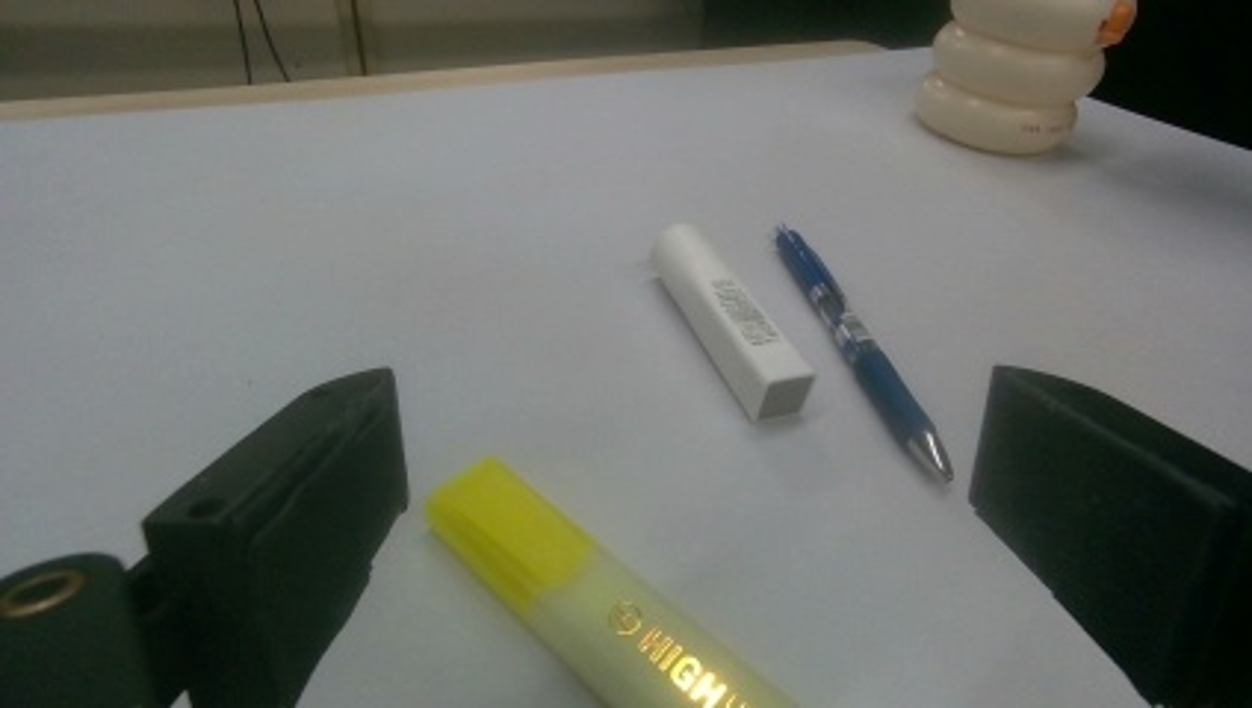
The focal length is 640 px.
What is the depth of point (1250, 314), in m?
0.294
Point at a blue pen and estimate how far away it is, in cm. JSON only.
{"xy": [860, 346], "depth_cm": 22.8}
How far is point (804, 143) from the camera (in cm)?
40.2
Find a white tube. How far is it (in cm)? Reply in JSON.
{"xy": [736, 323], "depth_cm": 21.4}
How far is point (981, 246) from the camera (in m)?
0.319
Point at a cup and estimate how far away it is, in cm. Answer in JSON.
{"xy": [1017, 72], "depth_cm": 38.3}
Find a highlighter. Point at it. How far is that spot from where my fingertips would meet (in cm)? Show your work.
Where the fingertips would meet: at (684, 390), depth ≈ 11.2 cm
Highlighter: at (592, 606), depth ≈ 13.9 cm
Ahead = object depth - fingertip depth = 13.9 - 11.2 = 2.7 cm
Right of the fingertips ≈ -1.7 cm
Down from the fingertips ≈ 4.9 cm
Distance = sqrt(ahead^2 + right^2 + down^2) = sqrt(2.7^2 + (-1.7)^2 + 4.9^2) = 5.8 cm
